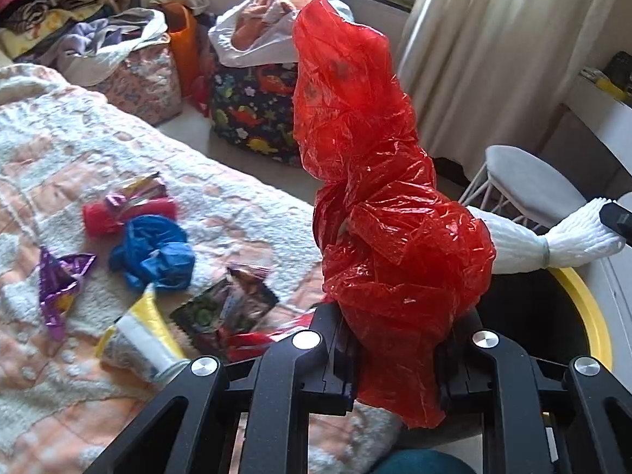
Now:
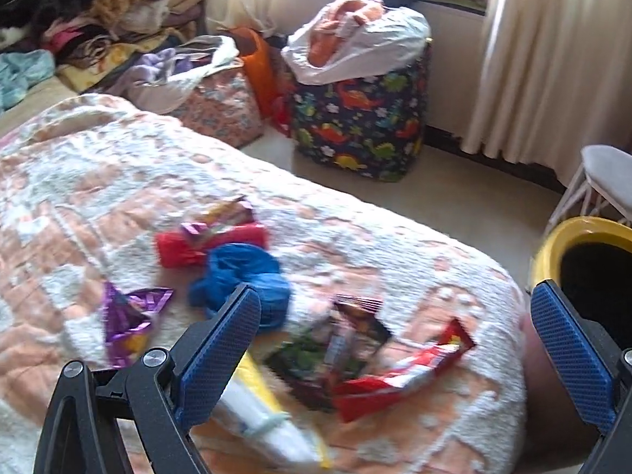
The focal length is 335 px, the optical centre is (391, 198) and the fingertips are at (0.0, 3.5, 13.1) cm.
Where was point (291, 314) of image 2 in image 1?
[194, 279]
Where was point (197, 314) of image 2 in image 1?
[116, 277]
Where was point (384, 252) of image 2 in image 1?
[277, 229]
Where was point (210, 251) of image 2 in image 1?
[128, 221]
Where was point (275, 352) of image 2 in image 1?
[180, 309]
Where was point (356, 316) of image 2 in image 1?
[247, 280]
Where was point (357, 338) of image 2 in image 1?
[247, 300]
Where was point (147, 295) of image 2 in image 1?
[74, 260]
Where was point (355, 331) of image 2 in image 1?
[244, 292]
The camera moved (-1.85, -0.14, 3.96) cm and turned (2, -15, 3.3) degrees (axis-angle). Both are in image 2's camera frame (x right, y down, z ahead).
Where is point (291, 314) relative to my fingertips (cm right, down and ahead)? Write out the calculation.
Match in image 1: (194, 279)
Lens distortion: too large to triangulate
Depth by eye ≈ 21.8 cm
Right of the camera ≈ -7.0 cm
Down from the camera ≈ 8.1 cm
From the fingertips = (right, down, depth) − fingertips = (-7.0, 8.1, 21.8) − (0.0, 3.5, 13.1) = (-7.0, 4.6, 8.7) cm
If I closed now, would that point be between the fingertips? no
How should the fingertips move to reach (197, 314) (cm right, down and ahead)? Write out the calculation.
Match in image 1: (116, 277)
Lens distortion: too large to triangulate
Depth by eye ≈ 19.9 cm
Right of the camera ≈ -13.8 cm
Down from the camera ≈ 8.2 cm
From the fingertips = (right, down, depth) − fingertips = (-13.8, 8.2, 19.9) − (0.0, 3.5, 13.1) = (-13.8, 4.7, 6.8) cm
If I closed now, would that point be between the fingertips? no
